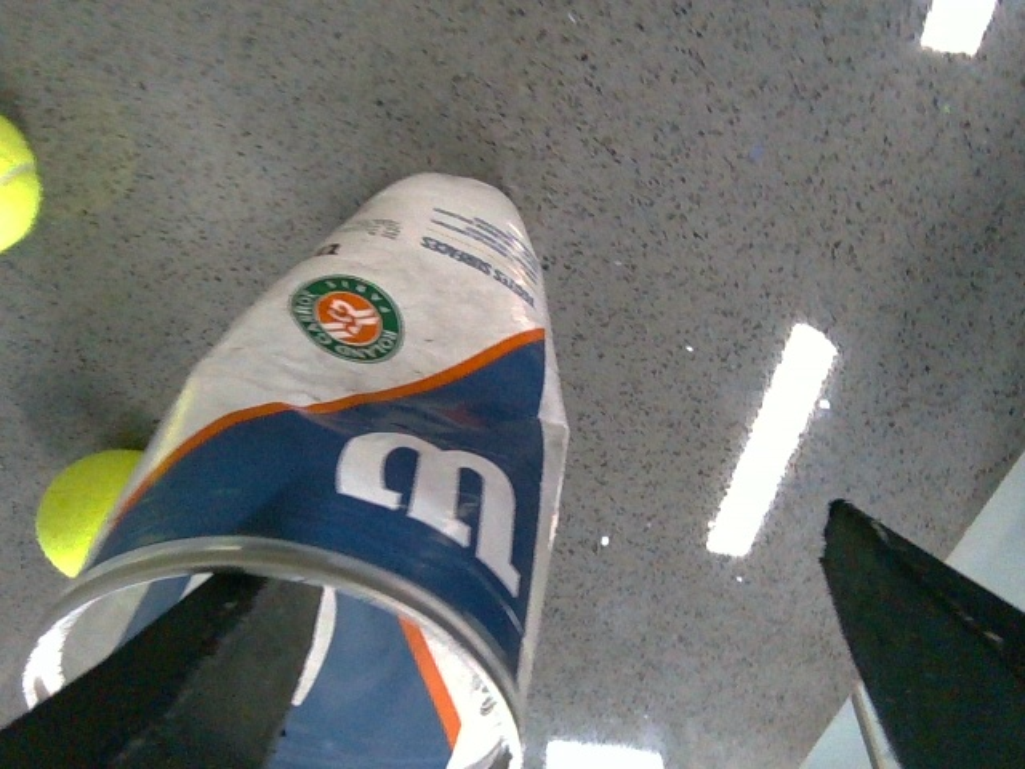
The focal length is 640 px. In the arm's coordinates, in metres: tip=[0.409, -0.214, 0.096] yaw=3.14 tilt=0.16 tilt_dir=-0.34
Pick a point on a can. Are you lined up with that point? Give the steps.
Can: pixel (377, 531)
Going straight down, the gripper lands at: (598, 244)
Gap right in the picture ≈ -0.025 m
Gap up in the picture ≈ 0.009 m, ignoring height (the point only appears below the landing spot because of the viewpoint)
Picture right, in the arm's axes = (cos(yaw), sin(yaw)) = (cos(3.14), sin(3.14)) = (-1.000, 0.002)
Picture up, in the arm's axes = (-sin(yaw), cos(yaw)) = (-0.002, -1.000)
Move = gap right · picture right + gap up · picture up = -0.025 · (-1.000, 0.002) + 0.009 · (-0.002, -1.000) = (0.025, -0.009) m
Target = tip + move = (0.409, -0.214) + (0.025, -0.009) = (0.434, -0.223) m
Length of the move = √(0.025² + (-0.009)²) = 0.027 m
Lined up (within 0.02 m)? 0.027 ≥ 0.02, so no
